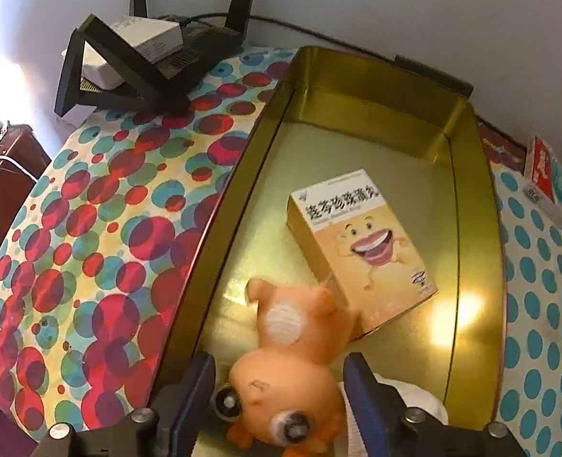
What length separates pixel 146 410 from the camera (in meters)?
0.068

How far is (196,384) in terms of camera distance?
86 mm

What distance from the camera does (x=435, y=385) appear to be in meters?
0.141

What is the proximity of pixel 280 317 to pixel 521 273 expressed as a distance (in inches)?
8.63

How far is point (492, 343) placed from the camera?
11.4 centimetres

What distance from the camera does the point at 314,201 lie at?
157 mm

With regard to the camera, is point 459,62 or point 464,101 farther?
point 459,62

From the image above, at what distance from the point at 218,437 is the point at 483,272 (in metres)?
0.179

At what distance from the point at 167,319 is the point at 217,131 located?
0.153 metres

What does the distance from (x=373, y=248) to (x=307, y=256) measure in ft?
0.134

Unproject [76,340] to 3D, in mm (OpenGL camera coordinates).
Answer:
(-131, -65, -144)

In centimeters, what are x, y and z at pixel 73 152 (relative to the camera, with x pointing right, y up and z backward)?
(-19.2, 8.1, -22.1)

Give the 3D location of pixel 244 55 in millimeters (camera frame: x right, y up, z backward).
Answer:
(-38, 190, -280)

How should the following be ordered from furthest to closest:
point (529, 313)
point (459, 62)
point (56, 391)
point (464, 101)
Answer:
point (459, 62), point (464, 101), point (529, 313), point (56, 391)

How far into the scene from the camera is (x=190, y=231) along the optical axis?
0.185 meters

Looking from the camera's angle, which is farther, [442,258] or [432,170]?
[432,170]

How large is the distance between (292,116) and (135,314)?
0.192 meters

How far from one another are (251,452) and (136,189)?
192mm

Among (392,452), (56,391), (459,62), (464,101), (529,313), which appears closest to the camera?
(392,452)

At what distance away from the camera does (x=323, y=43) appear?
0.300m

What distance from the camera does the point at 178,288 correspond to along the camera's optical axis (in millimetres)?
167

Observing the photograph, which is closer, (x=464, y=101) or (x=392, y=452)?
(x=392, y=452)

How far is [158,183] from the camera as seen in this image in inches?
8.00
